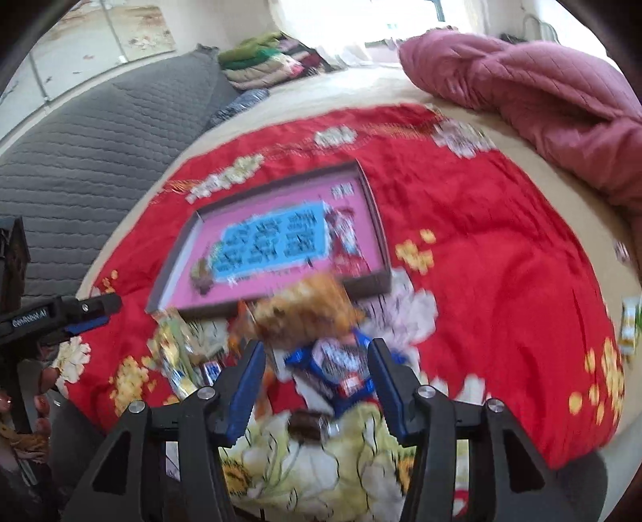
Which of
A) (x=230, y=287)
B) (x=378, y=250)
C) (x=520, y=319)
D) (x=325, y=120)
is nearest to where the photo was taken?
(x=520, y=319)

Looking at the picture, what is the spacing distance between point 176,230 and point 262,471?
17.19 inches

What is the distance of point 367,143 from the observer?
1.373 feet

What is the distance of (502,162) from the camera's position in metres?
0.30

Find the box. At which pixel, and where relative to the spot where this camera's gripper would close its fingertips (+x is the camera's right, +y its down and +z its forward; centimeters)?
(373,283), offset (4.9, -3.4, 8.8)

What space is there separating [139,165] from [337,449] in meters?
1.08

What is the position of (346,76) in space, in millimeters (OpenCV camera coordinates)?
(159, -1133, 1015)

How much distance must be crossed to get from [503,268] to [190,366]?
341 mm

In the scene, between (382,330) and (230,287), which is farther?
(230,287)

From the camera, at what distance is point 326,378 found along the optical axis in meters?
0.18

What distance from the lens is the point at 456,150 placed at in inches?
13.73

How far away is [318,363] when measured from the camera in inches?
7.34

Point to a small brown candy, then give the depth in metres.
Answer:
[305,428], 0.155 metres

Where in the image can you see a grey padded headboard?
[100,153]

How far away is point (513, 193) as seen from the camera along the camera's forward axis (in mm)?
254

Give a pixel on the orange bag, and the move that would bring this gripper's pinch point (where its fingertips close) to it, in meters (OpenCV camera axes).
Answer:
[309,311], offset (-0.008, -0.013, 0.062)

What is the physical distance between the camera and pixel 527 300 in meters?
0.18

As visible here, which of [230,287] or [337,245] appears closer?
[337,245]

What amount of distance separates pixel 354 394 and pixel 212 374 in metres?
0.14

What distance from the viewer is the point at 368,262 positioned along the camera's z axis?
252 millimetres

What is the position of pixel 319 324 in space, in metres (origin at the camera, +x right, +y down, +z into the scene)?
(0.001, 0.035, 0.197)
